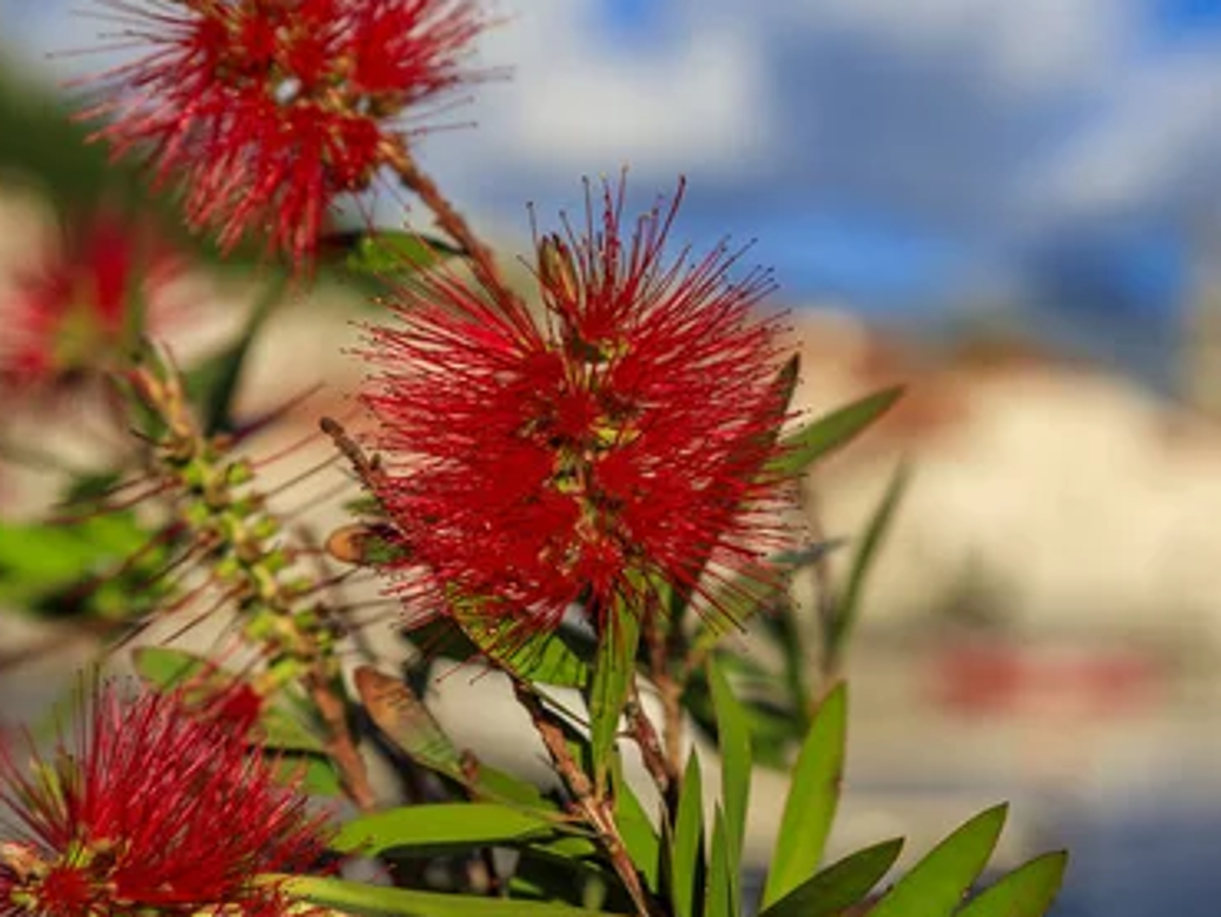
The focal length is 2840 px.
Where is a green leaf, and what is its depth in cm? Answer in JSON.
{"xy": [438, 905], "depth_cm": 40.4}
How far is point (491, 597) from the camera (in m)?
0.41
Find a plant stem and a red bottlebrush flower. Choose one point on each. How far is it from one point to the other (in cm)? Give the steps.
Plant stem: pixel (253, 564), depth ≈ 43.6 cm
Red bottlebrush flower: pixel (580, 428), depth ≈ 41.1 cm
Offset in the image plane ≈ 5.6 cm
Depth offset = 43.6 - 41.1 = 2.5 cm
Straight-line distance = sqrt(offset in the image plane^2 + depth offset^2) = sqrt(5.6^2 + 2.5^2) = 6.1 cm
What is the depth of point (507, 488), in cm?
40.8
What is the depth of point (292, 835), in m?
0.41
